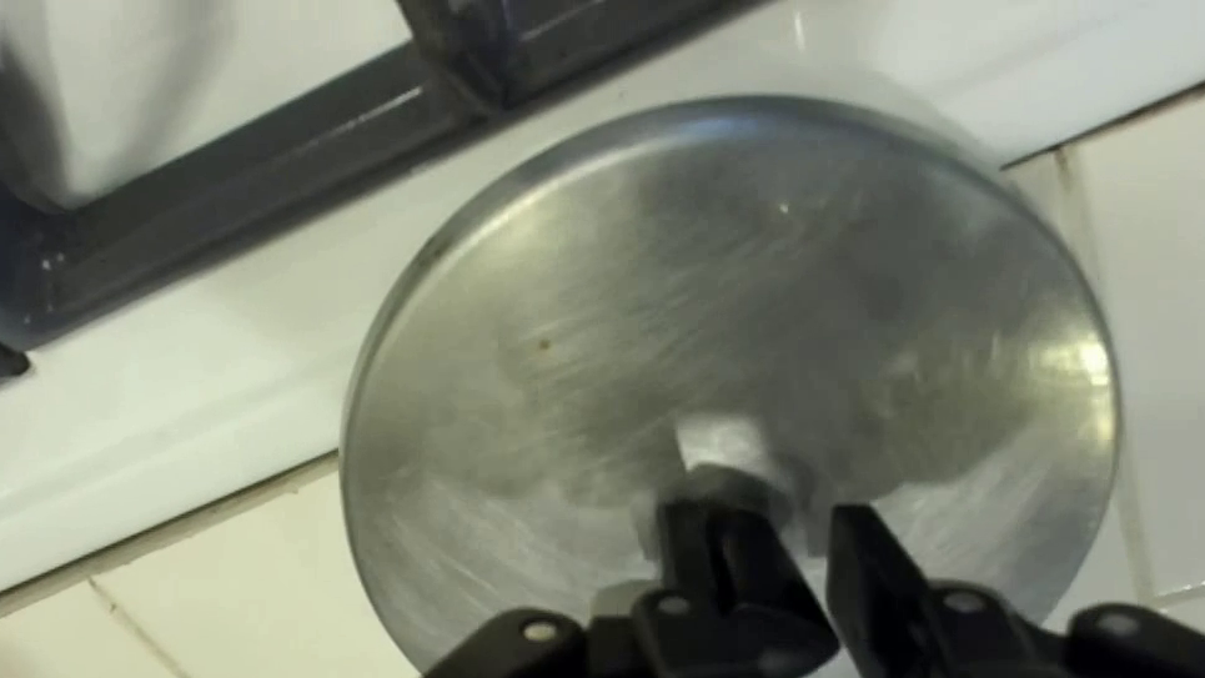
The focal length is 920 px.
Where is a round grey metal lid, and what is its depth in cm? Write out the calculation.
Location: (751, 291)
Edge pixels: (350, 402), (1105, 340)
Apparent size = sqrt((1105 - 350)**2 + (402 - 340)**2) = 758 px
True size ~ 13.2 cm
Distance = focal length * true size / apparent size = 920 * 13.2 / 758 = 16.0 cm
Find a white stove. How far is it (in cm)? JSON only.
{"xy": [190, 388], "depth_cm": 19.9}
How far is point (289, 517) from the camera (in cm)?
21.0
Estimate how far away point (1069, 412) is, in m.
0.16
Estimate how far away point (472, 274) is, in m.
0.15
